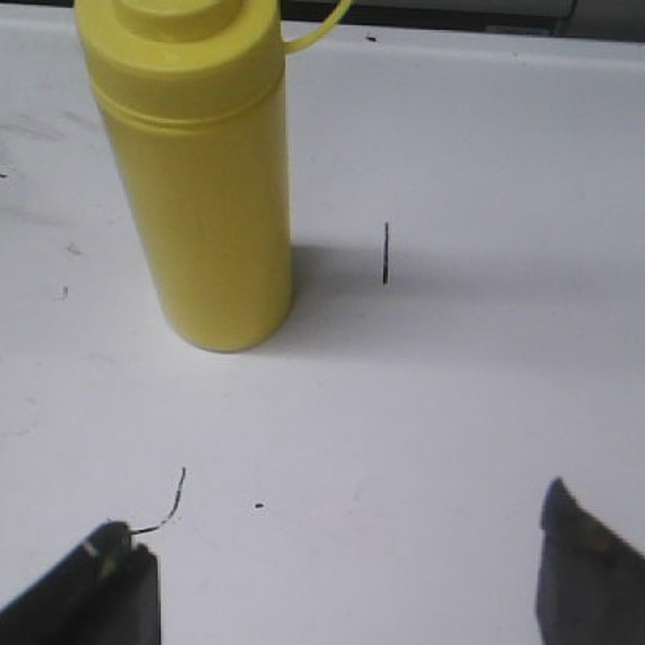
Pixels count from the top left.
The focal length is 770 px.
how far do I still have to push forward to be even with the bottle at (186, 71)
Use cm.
13.8 cm

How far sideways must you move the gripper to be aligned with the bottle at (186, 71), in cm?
Left 4.4 cm

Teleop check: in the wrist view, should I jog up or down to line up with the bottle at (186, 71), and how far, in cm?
Up 7.0 cm

